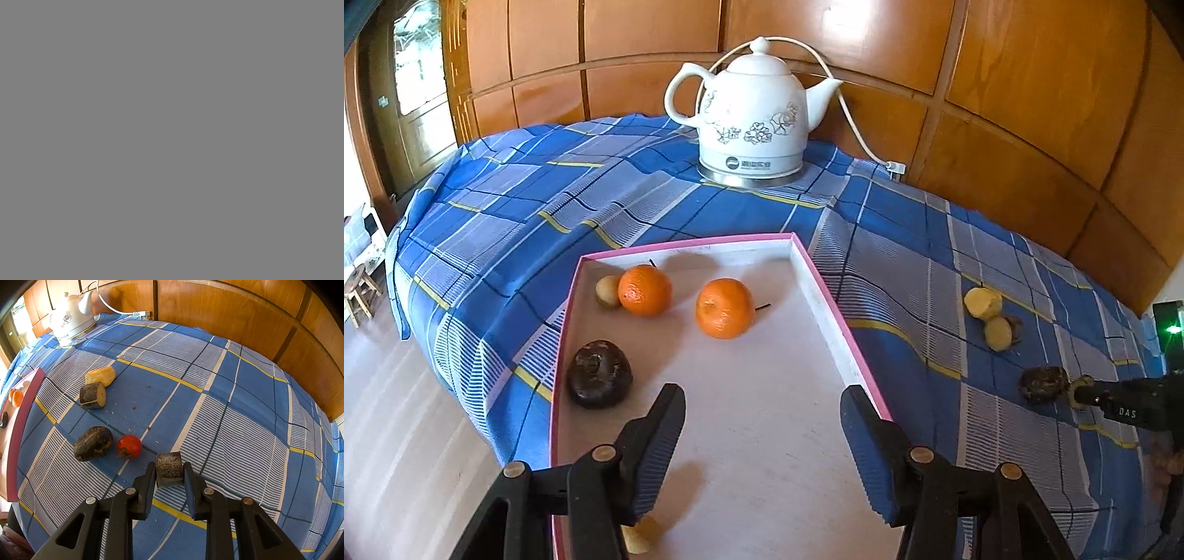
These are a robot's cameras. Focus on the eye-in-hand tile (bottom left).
How broad is the red tomato at (129, 447)?
2.6 cm
Let me know the depth of the red tomato at (129, 447).
12.3 cm
Estimate depth: the dark oval fruit at (93, 443).
10.8 cm
